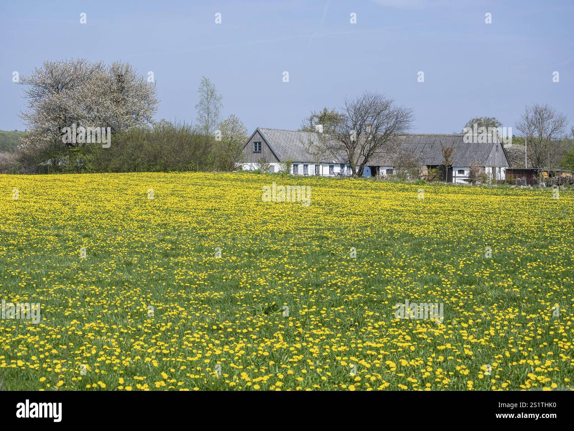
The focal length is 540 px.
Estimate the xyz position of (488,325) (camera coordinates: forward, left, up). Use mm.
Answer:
(8840, -3319, -1816)

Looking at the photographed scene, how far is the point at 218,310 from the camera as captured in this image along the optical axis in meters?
9.69

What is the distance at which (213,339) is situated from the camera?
26.5ft

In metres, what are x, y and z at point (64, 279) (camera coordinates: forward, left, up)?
(12.14, 5.04, -1.44)

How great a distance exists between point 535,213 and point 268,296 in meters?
19.0

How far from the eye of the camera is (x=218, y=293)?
11.0 meters

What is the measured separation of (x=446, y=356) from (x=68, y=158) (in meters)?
56.1

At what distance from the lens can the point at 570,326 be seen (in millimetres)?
8701

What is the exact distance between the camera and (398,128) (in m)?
60.4

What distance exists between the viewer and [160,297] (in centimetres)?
1064

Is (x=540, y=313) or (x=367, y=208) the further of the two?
(x=367, y=208)

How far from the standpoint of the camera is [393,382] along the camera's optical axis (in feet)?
21.4

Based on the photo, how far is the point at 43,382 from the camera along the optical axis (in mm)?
6332

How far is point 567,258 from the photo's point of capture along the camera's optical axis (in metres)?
14.4

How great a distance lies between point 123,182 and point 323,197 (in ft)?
50.8

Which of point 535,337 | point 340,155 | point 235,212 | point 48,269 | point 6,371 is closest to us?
point 6,371

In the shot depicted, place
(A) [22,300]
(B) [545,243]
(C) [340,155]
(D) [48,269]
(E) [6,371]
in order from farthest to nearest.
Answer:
(C) [340,155], (B) [545,243], (D) [48,269], (A) [22,300], (E) [6,371]

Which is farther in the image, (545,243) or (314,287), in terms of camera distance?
(545,243)

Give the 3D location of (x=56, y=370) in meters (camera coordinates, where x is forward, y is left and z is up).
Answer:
(6.62, 2.85, -1.92)

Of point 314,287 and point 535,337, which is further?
point 314,287

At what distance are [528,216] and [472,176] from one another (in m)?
43.6

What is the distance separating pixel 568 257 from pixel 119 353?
1225cm

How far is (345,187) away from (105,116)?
110 ft
